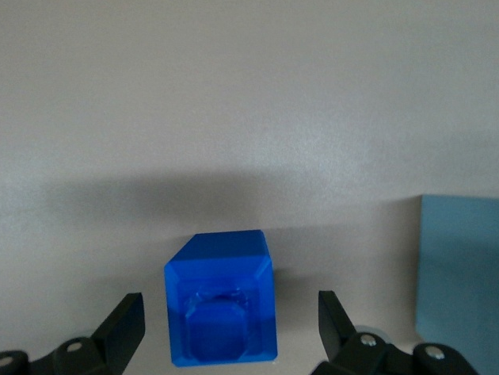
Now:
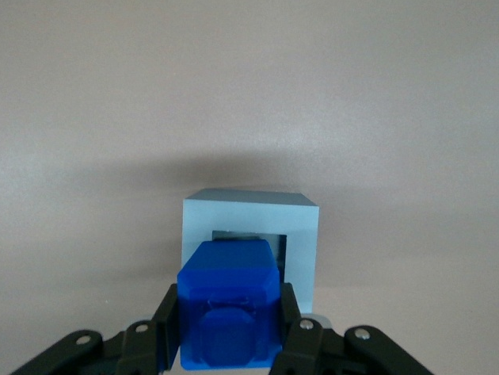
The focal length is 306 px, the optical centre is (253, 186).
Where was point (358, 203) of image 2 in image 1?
out of view
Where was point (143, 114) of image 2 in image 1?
[336, 97]
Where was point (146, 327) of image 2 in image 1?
on the gripper
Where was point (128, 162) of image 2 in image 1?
[312, 164]
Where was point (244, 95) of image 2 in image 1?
[474, 74]
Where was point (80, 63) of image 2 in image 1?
[248, 25]
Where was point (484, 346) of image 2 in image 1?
out of view
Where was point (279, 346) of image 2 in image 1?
on the gripper
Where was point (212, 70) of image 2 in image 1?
[431, 39]
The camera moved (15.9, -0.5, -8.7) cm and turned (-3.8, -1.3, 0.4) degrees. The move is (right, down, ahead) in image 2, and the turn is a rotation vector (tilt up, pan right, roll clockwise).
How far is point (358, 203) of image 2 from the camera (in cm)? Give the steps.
In image 1: out of view, so can't triangulate
Depth ≈ 28.6 cm
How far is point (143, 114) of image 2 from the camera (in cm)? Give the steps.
In image 1: (336, 97)
Lens distortion: small
Corrected for the turn = (336, 97) rotated by (3.8, 1.3, -0.4) degrees = (345, 73)
Parallax in x = 345 - 143 = 202 px
Pixels from centre = 345 - 253 = 92 px
Depth = (focal length * move right - pixels from centre * move ahead) / parallax = (306 * 15.9 - 92 * (-8.7)) / 202 = (4865.4 - (-800.4)) / 202 = 5665.8 / 202 = 28.0 cm
